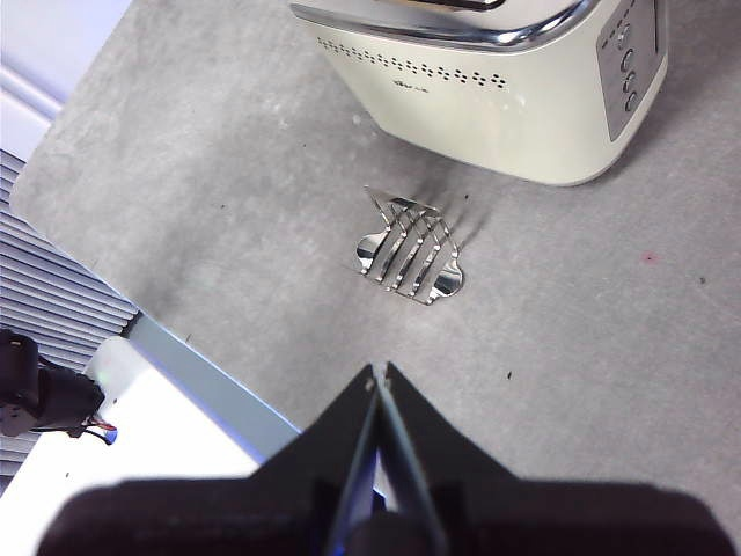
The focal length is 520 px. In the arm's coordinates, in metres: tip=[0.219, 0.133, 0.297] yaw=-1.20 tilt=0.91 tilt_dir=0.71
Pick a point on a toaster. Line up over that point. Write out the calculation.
Toaster: at (510, 104)
Going straight down, the gripper lands at: (546, 495)
Error right in the image ≈ 0.026 m, after correcting for the viewing angle (in raw pixels, the point is left of the landing spot)
Error up in the image ≈ 0.221 m
Image right, in the arm's axes = (cos(yaw), sin(yaw)) = (cos(-1.20), sin(-1.20)) = (0.362, -0.932)
Image up, in the arm's axes = (-sin(yaw), cos(yaw)) = (0.932, 0.362)
Move = error right * image right + error up * image up = 0.026 * (0.362, -0.932) + 0.221 * (0.932, 0.362) = (0.215, 0.056) m
Goal = tip + move = (0.219, 0.133) + (0.215, 0.056) = (0.434, 0.189) m
Distance to move = sqrt(0.215^2 + 0.056^2) = 0.222 m
Lined up before the move (within 0.02 m)? 0.222 >= 0.02, so no
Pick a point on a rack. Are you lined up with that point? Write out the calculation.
Rack: at (408, 248)
Going straight down, the gripper lands at: (546, 495)
Error right in the image ≈ -0.091 m
Error up in the image ≈ 0.209 m
Image right, in the arm's axes = (cos(yaw), sin(yaw)) = (cos(-1.20), sin(-1.20)) = (0.362, -0.932)
Image up, in the arm's axes = (-sin(yaw), cos(yaw)) = (0.932, 0.362)
Move = error right * image right + error up * image up = -0.091 * (0.362, -0.932) + 0.209 * (0.932, 0.362) = (0.162, 0.160) m
Goal = tip + move = (0.219, 0.133) + (0.162, 0.160) = (0.381, 0.293) m
Distance to move = sqrt(0.162^2 + 0.160^2) = 0.228 m
Lined up (within 0.02 m)? 0.228 >= 0.02, so no
